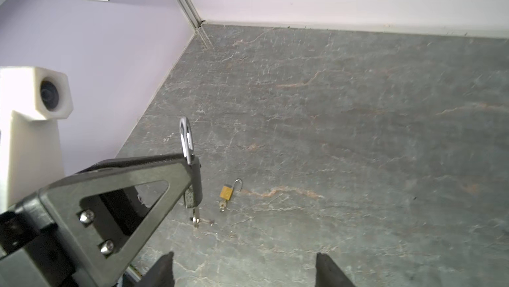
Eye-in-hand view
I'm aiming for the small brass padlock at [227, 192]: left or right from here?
left
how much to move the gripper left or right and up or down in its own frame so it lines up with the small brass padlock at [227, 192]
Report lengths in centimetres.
3.1 centimetres to the left, 22.9 centimetres down
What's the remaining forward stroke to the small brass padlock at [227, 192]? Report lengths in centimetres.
around 32.7 centimetres
